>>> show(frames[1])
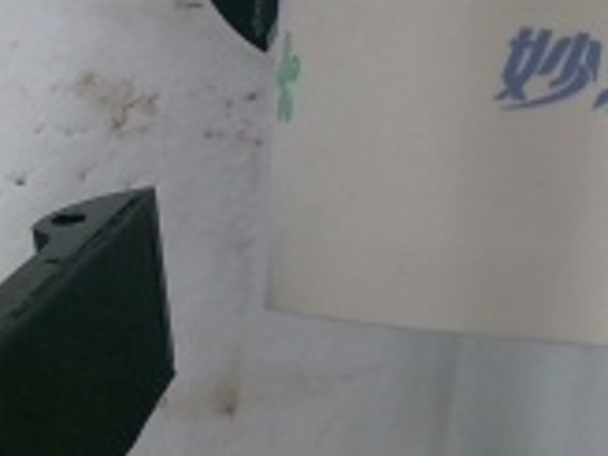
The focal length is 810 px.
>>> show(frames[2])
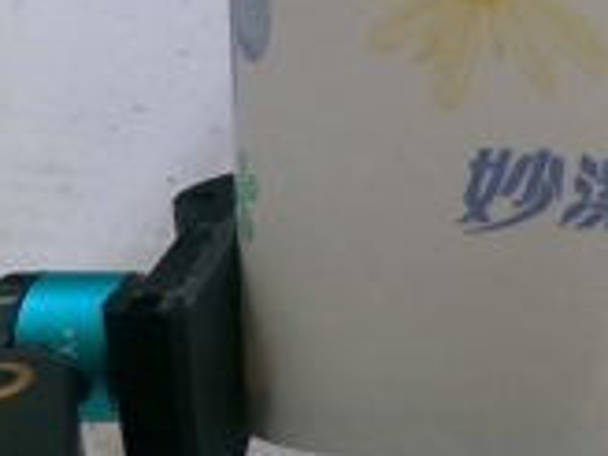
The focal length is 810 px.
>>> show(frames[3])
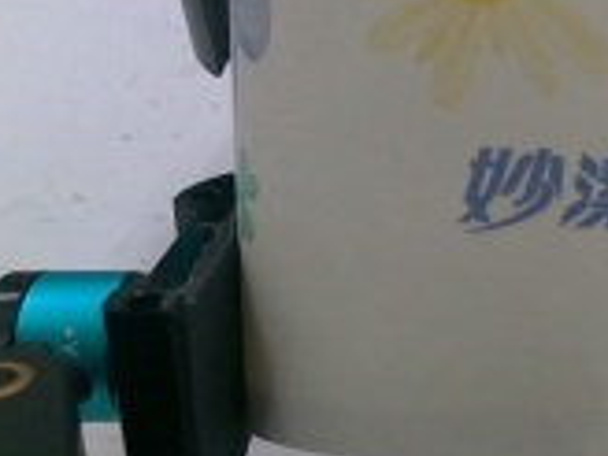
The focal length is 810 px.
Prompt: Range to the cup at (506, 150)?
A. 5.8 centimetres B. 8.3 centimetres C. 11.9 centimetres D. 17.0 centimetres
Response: A. 5.8 centimetres

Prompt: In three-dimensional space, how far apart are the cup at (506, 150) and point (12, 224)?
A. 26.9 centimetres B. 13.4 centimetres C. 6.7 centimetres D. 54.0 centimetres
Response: A. 26.9 centimetres

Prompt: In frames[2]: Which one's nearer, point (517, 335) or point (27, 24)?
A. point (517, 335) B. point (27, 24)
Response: A. point (517, 335)

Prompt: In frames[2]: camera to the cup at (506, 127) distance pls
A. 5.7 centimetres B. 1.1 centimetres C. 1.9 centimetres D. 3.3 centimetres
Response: A. 5.7 centimetres

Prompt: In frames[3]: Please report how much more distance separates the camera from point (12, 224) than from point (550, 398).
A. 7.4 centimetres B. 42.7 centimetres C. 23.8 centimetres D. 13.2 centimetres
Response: C. 23.8 centimetres

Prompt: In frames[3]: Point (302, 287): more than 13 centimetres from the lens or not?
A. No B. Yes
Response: A. No

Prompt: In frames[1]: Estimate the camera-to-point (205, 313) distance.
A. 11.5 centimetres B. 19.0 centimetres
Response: B. 19.0 centimetres

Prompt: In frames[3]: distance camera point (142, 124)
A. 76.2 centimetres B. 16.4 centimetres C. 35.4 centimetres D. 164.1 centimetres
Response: C. 35.4 centimetres

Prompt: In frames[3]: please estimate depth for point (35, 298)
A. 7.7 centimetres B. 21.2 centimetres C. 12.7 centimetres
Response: A. 7.7 centimetres

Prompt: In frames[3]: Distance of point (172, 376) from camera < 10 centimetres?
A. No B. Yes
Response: B. Yes

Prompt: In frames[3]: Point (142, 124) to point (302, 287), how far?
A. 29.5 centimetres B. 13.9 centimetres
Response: A. 29.5 centimetres

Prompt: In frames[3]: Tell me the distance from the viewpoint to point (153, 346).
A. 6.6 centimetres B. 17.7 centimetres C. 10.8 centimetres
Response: A. 6.6 centimetres

